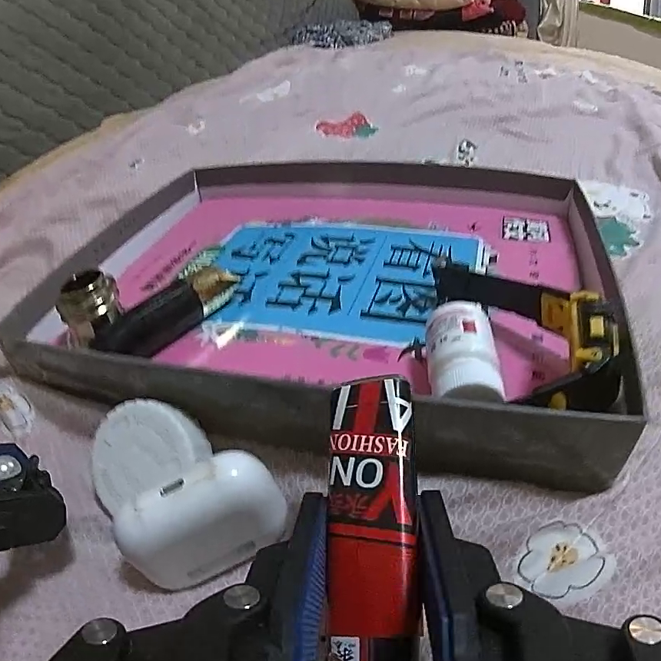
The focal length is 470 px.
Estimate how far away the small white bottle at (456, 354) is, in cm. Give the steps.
Real span ≈ 2.6 cm
Edge pixels: (425, 359), (496, 348)
Span in the image = sqrt((496 - 425)^2 + (359 - 348)^2) = 72 px
Distance = focal length * real span / span in the image = 470 * 2.6 / 72 = 17.0 cm
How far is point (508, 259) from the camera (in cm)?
26.0
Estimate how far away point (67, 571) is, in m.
0.143
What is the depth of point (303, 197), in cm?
33.9
